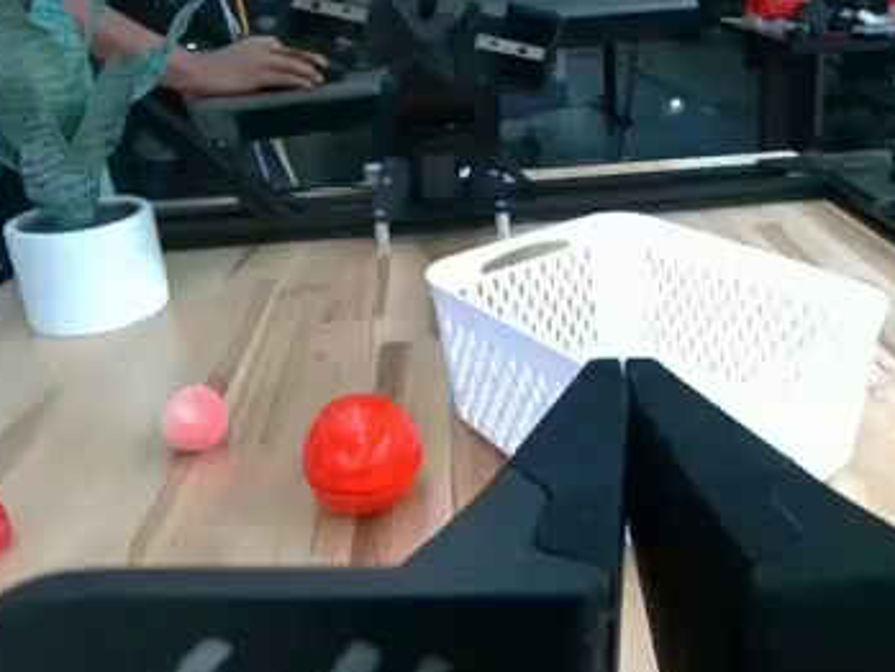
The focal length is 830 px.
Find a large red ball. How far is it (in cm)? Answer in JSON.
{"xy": [362, 452], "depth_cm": 36.8}
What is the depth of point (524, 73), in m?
0.59
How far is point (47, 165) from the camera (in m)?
0.54
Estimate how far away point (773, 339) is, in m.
0.43
